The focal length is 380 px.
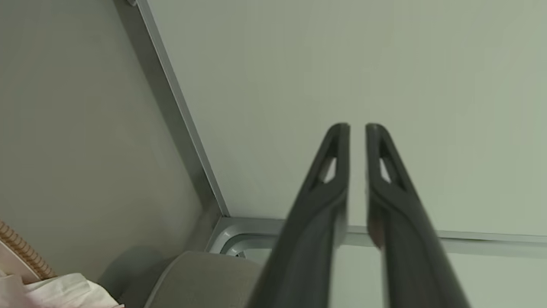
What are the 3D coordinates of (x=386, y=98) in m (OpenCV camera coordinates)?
(0.203, -0.100, 0.644)

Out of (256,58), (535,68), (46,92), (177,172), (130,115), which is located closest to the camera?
(535,68)

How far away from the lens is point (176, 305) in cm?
64.5

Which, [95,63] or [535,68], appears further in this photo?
[95,63]

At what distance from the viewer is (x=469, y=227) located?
817 mm

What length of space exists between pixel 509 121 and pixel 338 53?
33.2 cm

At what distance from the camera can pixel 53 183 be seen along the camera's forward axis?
0.614 meters

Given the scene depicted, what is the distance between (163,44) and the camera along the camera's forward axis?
69.8 centimetres

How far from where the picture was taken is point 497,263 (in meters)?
0.854

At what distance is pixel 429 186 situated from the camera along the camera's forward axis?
2.503 feet

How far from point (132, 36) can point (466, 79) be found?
620mm

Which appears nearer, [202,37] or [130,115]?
[202,37]

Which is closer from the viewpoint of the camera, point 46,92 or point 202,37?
point 46,92

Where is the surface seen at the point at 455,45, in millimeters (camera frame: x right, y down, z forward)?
(288, -172, 538)

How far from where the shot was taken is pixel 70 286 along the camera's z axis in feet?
1.426

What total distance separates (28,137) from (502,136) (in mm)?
757

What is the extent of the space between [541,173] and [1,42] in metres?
0.902

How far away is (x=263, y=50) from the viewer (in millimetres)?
648

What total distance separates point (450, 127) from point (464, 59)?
5.63 inches

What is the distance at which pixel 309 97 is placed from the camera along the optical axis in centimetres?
68.8

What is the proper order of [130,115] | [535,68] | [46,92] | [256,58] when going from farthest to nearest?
1. [130,115]
2. [256,58]
3. [46,92]
4. [535,68]

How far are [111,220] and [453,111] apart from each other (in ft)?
2.109

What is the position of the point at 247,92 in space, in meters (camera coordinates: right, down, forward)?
(-0.047, -0.118, 0.721)
